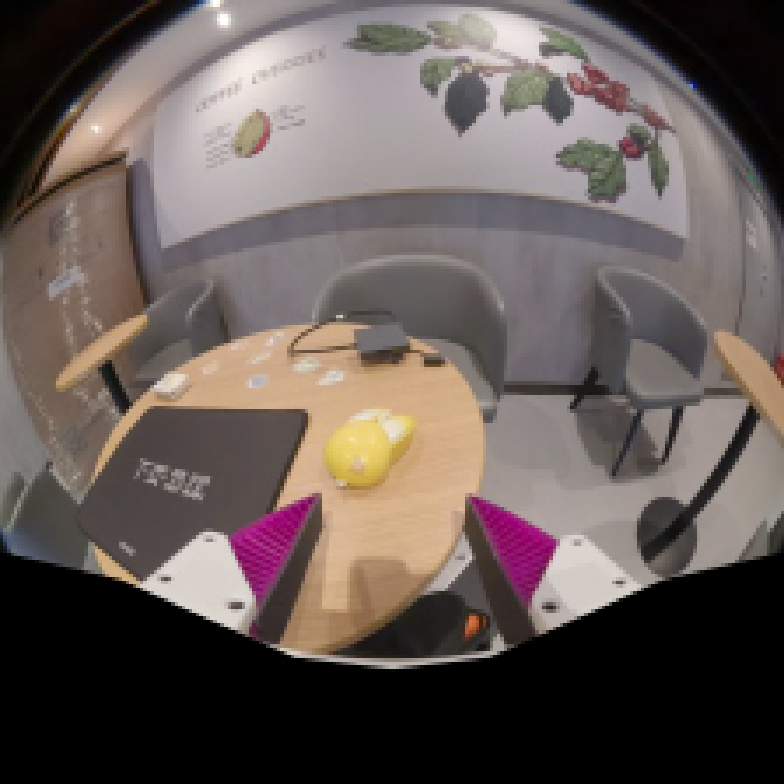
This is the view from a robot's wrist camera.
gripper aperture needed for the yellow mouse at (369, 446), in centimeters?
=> 5.6 cm
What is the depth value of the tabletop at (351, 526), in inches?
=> 9.5 in
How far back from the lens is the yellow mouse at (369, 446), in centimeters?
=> 27.4 cm
